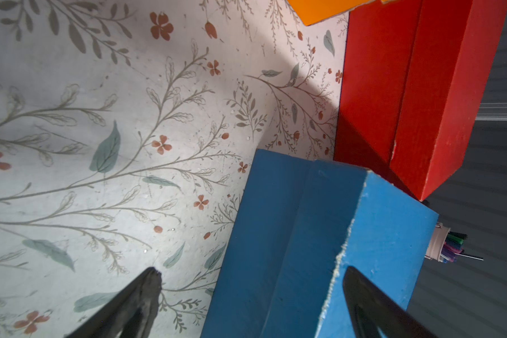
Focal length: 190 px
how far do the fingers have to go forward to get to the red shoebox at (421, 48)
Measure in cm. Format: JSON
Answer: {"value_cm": 16.8}
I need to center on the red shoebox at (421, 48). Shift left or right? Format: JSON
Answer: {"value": "right"}
